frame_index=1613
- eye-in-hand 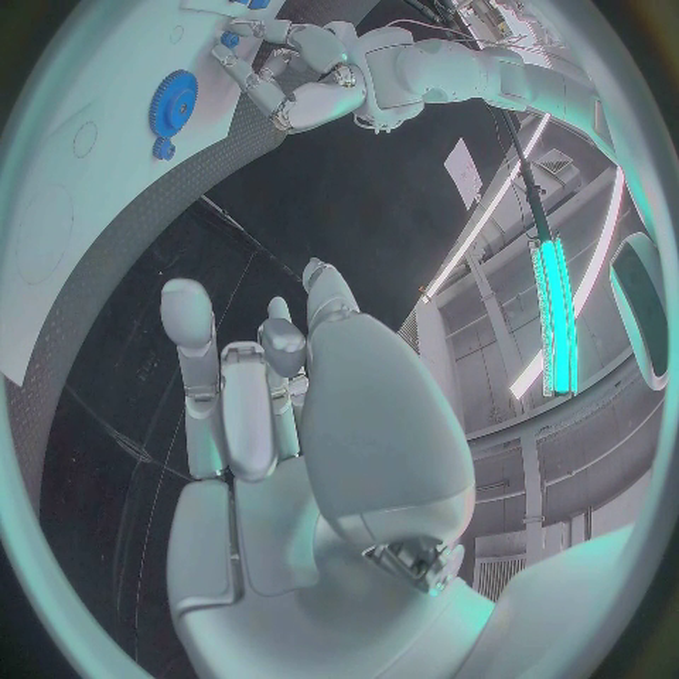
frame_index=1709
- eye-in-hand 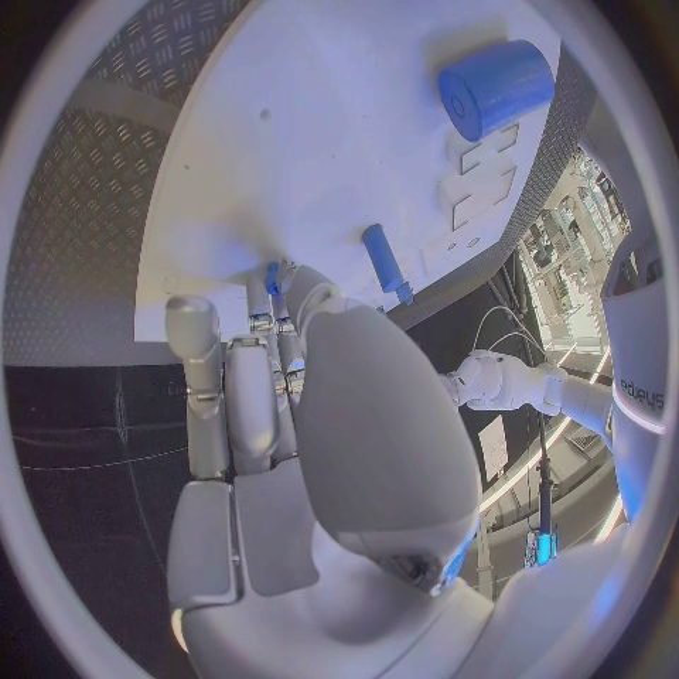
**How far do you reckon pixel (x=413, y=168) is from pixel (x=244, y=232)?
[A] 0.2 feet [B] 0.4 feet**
B

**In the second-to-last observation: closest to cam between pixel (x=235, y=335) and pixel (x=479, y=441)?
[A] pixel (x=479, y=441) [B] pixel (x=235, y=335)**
B

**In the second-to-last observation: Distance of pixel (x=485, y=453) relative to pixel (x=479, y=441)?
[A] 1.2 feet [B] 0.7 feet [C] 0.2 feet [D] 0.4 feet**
D

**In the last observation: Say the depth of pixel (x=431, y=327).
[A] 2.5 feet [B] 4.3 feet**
A

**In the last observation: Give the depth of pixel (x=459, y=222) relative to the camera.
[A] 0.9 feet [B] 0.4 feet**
B

